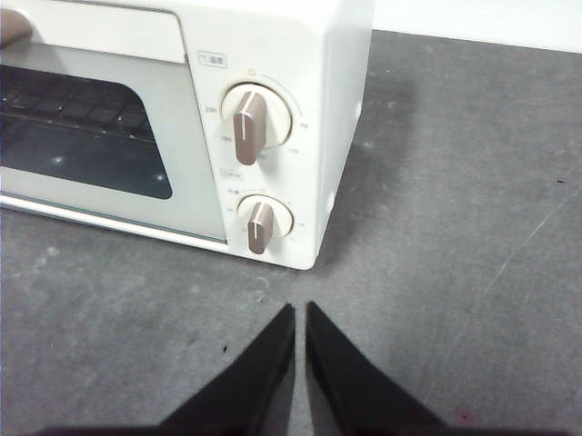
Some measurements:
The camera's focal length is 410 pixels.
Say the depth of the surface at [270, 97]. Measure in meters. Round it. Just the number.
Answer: 0.19
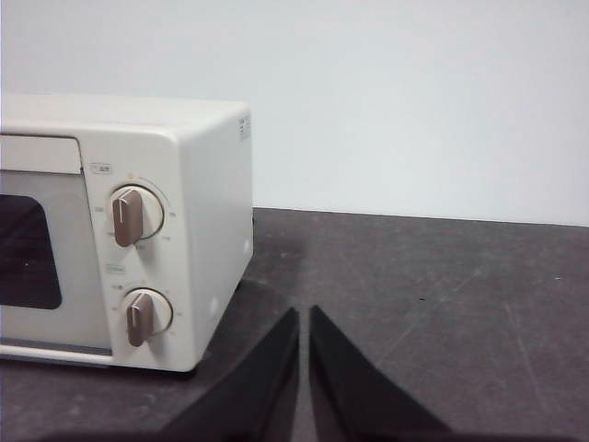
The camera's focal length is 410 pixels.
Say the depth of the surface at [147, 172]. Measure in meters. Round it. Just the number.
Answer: 0.26
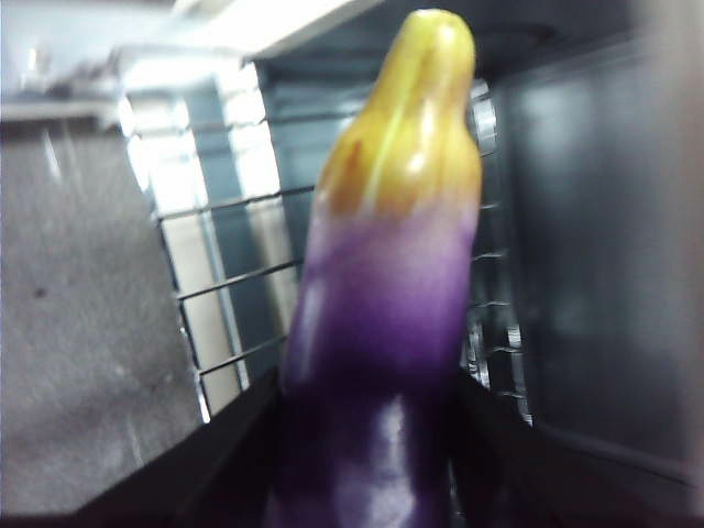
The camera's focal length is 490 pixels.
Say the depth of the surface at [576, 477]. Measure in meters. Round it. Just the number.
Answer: 0.07
